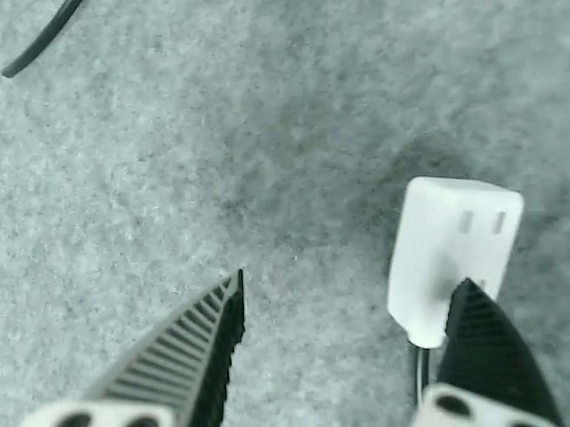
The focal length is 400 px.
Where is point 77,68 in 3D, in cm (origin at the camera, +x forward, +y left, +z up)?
(20.5, 10.5, 7.5)

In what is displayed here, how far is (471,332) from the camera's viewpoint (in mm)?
98

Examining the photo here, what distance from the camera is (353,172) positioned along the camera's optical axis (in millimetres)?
167

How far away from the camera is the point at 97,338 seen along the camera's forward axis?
23.3 centimetres

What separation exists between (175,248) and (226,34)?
0.343 feet

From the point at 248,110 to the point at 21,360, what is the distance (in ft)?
0.734

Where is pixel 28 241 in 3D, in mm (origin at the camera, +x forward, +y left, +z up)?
(238, 151, -15)

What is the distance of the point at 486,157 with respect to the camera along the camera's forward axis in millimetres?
150

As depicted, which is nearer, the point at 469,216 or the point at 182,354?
the point at 182,354

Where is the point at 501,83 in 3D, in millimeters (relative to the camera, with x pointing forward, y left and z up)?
(144, -78, 47)

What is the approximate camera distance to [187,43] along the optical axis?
0.596 ft

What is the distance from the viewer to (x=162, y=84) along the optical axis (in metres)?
0.190

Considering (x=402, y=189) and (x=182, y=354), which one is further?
(x=402, y=189)

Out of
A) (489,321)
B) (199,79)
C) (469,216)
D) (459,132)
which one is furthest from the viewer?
(199,79)

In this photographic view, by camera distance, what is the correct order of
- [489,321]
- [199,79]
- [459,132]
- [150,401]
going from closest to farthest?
[150,401]
[489,321]
[459,132]
[199,79]

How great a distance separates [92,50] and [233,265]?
0.128m

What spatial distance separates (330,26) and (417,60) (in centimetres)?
3.7

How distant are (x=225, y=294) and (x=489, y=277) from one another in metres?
0.091

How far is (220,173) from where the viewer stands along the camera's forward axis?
18.8cm

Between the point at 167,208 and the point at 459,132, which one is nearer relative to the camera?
the point at 459,132

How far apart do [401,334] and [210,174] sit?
0.112 metres

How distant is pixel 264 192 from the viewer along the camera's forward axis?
0.182 metres

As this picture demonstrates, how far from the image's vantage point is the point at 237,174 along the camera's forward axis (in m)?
0.185
